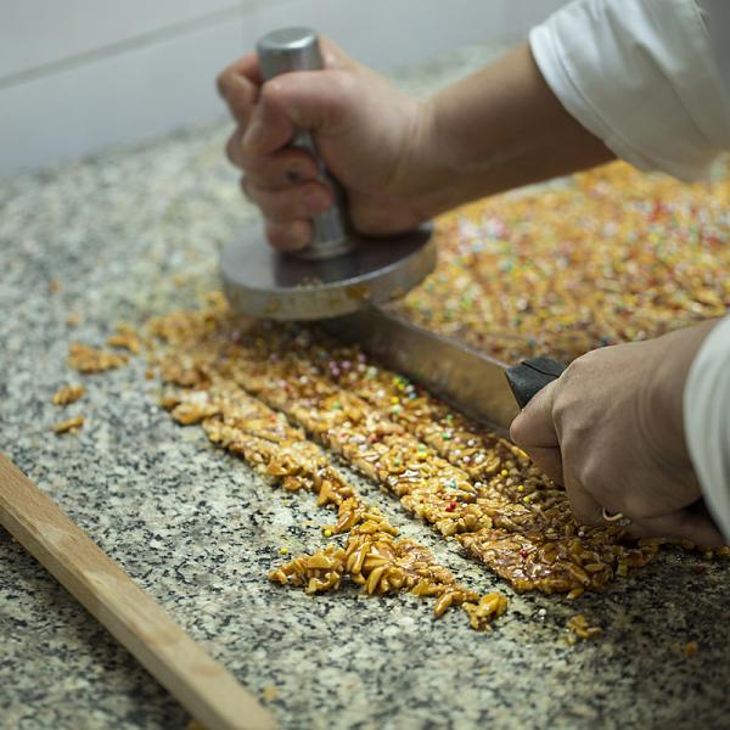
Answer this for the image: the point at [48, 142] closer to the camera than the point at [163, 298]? no
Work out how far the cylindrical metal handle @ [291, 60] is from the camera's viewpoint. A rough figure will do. 82 cm
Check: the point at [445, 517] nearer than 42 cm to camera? no
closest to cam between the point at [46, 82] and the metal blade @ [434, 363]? the metal blade @ [434, 363]
